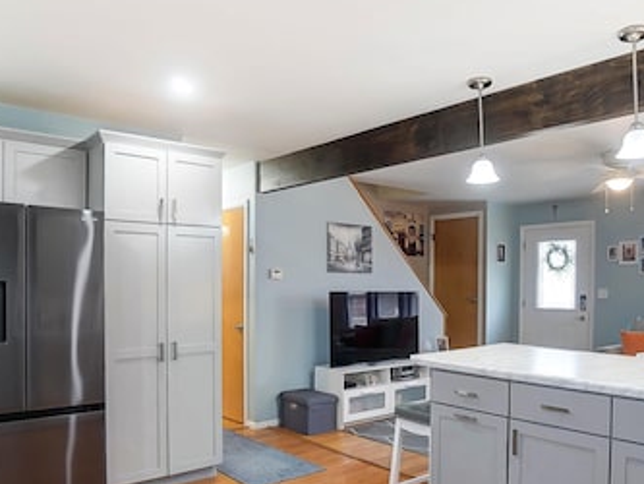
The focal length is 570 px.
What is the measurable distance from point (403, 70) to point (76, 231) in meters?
1.87

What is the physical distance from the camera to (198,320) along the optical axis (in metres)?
3.66

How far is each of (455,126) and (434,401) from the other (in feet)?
5.50

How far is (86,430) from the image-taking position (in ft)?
9.87

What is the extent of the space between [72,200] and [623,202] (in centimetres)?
584

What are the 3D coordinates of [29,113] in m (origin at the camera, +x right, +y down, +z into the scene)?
(-1.79, -0.78, 3.75)

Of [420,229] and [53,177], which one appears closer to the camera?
[53,177]

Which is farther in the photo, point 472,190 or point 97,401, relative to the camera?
point 472,190

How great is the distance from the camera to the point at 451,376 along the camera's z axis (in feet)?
8.84

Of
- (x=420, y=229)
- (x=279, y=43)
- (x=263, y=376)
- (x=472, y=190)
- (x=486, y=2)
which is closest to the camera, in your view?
(x=486, y=2)

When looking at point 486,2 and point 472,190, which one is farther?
point 472,190

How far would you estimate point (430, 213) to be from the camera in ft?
25.9

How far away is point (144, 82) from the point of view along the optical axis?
319 cm

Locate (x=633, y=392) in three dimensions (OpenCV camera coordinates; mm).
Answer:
(1147, 553, 1992)

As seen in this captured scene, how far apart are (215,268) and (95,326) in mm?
880

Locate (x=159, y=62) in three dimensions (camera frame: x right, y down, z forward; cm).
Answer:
(-78, -86, 293)

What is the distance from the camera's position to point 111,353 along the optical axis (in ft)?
10.9

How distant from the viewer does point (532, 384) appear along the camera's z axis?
233 centimetres

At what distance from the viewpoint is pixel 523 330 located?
24.4ft

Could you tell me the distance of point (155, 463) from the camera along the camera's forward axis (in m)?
3.43

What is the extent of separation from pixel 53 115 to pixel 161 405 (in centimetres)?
196

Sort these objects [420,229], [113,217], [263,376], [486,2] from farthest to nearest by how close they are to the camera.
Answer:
[420,229] > [263,376] > [113,217] > [486,2]

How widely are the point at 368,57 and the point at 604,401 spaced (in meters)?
1.87
